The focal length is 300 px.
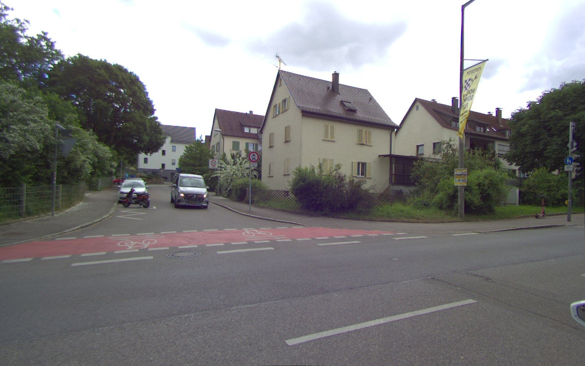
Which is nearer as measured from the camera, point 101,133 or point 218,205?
point 218,205

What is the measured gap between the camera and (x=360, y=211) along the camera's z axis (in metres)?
15.3

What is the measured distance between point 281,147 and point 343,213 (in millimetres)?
13987

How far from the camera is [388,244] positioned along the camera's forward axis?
838 cm

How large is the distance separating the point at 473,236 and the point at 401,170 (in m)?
21.8

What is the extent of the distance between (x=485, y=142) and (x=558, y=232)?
26.1m

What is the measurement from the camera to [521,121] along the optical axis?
26695 millimetres

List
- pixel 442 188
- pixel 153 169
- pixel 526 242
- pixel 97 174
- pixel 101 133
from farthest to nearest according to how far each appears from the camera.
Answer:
pixel 153 169 > pixel 101 133 > pixel 97 174 > pixel 442 188 > pixel 526 242

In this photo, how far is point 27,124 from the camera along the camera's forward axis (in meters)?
10.5

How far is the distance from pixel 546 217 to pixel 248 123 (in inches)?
1673

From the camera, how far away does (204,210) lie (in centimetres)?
1593

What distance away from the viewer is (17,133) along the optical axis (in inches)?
406

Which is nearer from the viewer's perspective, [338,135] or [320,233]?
[320,233]

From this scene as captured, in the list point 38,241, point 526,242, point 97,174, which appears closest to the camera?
point 38,241

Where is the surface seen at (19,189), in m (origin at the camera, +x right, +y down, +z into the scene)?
(-10.13, 0.14, 11.05)

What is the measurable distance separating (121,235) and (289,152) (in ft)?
60.2

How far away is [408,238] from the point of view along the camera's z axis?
30.6 feet

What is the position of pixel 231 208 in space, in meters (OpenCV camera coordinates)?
(-3.65, 1.27, 17.26)

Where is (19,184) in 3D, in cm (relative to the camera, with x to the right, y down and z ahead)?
(-1015, -4, 1107)

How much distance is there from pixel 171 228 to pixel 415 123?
112 ft

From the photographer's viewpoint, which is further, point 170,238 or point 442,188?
point 442,188

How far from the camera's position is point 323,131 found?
84.4 ft

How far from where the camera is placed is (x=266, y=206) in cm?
1782
